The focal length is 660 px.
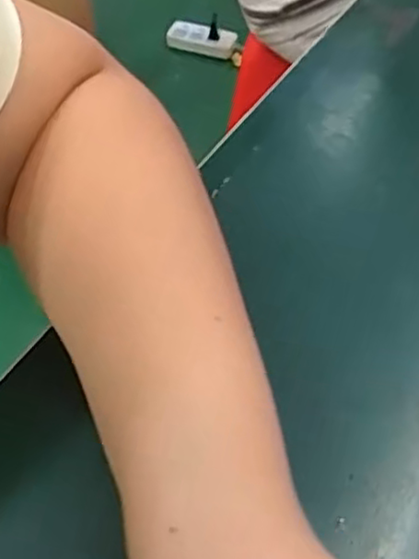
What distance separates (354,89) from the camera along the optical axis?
1.265 feet

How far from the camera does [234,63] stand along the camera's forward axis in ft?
5.21

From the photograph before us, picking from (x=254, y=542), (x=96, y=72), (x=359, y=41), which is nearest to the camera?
(x=254, y=542)

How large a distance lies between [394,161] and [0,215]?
7.93 inches

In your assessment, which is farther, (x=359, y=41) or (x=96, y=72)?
(x=359, y=41)

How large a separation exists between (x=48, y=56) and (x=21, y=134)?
3.5 cm

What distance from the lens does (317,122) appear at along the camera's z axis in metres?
0.37

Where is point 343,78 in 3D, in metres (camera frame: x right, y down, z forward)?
(0.077, -0.113, 0.393)

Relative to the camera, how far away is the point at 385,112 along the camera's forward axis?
1.213 ft

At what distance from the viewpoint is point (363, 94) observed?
0.38m

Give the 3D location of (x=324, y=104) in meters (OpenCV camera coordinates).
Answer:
(0.065, -0.097, 0.384)

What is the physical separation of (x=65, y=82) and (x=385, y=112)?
0.19 metres

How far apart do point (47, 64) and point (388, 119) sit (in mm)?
189

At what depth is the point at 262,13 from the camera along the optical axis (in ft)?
2.73

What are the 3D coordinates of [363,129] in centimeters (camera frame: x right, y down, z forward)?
(8.3, -8.0, 36.6)

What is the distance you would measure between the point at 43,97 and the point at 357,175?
0.17m

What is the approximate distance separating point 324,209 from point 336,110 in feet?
0.23

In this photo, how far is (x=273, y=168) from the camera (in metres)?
0.35

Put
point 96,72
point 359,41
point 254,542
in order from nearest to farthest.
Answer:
point 254,542 → point 96,72 → point 359,41

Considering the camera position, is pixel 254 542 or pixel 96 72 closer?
pixel 254 542

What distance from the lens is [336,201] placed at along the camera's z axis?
0.34m

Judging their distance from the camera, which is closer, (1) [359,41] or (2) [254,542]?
(2) [254,542]

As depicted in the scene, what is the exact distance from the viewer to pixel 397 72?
1.282 ft
